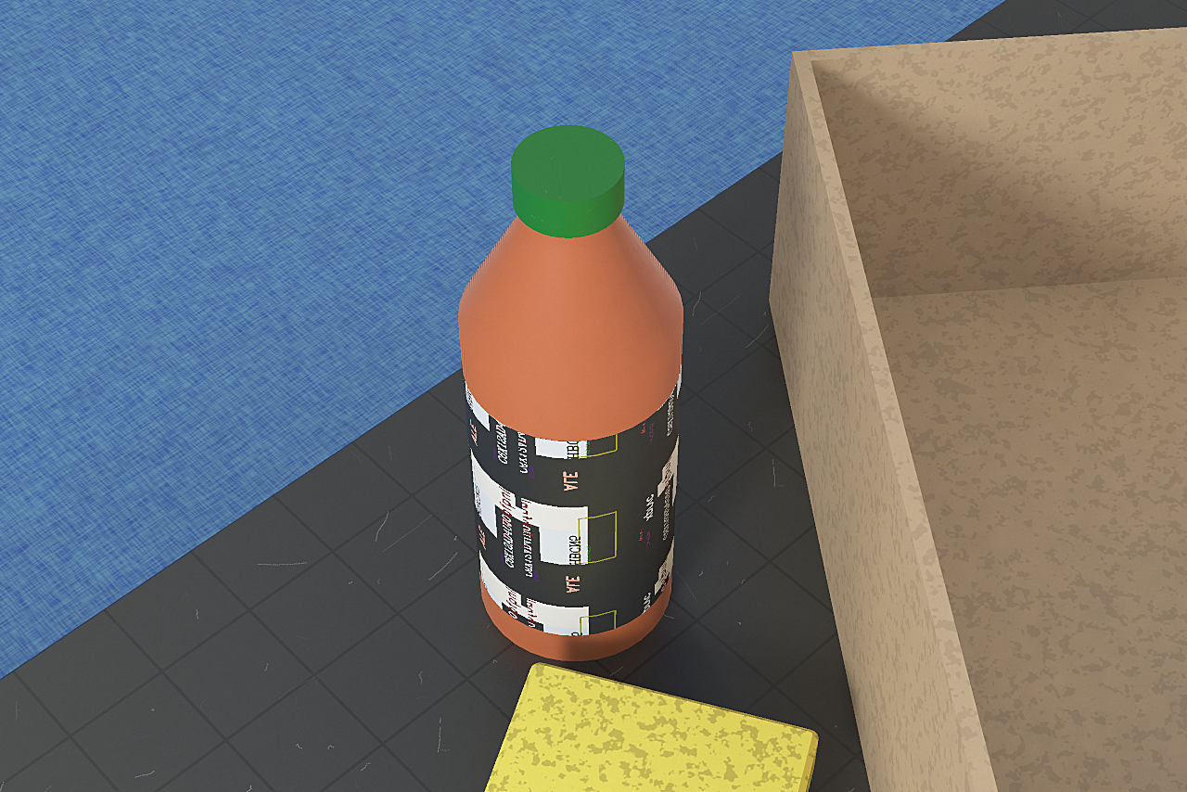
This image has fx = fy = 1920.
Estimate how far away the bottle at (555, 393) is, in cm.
55.1
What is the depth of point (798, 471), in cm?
67.6
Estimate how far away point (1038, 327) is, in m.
0.716
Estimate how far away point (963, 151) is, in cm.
67.4
